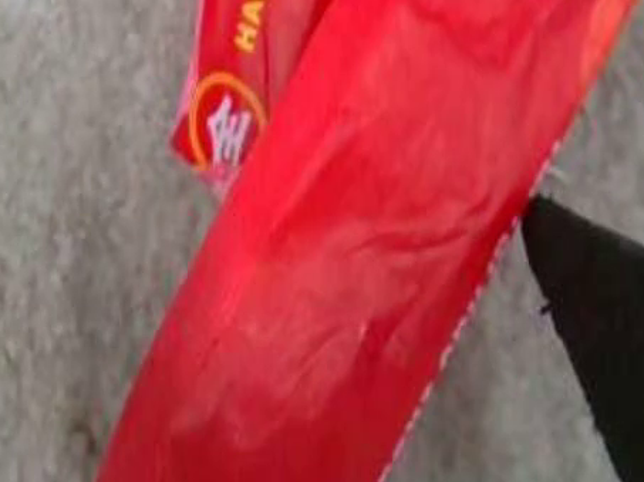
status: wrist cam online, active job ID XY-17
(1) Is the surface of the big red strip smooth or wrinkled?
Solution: Wrinkled in places
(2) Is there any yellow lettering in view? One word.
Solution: Yes
(3) How far away from the viewer does the long red wrapper @ (x=358, y=256) sit?
Solution: approx. 0.117m
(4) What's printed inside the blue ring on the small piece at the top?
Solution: The ring is yellow-orange, not blue, and it has a white symbol inside.
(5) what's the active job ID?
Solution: The active job ID is XY-17.
